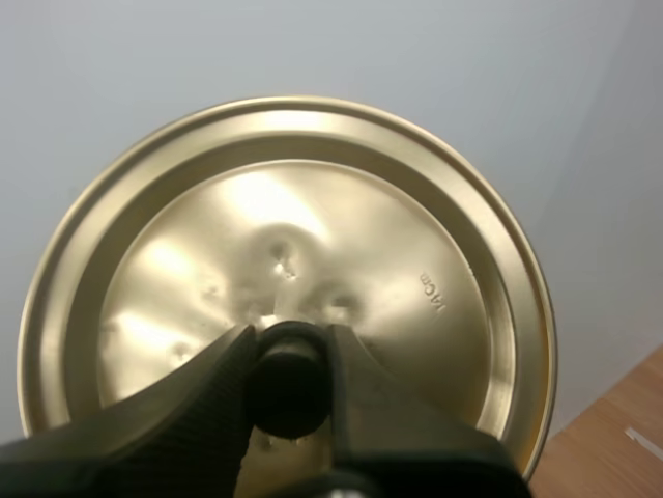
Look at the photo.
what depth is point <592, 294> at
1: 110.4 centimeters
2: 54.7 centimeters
2: 54.7 centimeters
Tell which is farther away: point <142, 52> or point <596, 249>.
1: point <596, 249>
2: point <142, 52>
1: point <596, 249>
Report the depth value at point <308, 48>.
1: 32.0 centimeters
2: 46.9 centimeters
1: 32.0 centimeters
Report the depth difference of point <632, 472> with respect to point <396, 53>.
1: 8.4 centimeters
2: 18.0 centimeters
2: 18.0 centimeters
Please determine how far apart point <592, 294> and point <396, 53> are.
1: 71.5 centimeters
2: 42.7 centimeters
2: 42.7 centimeters
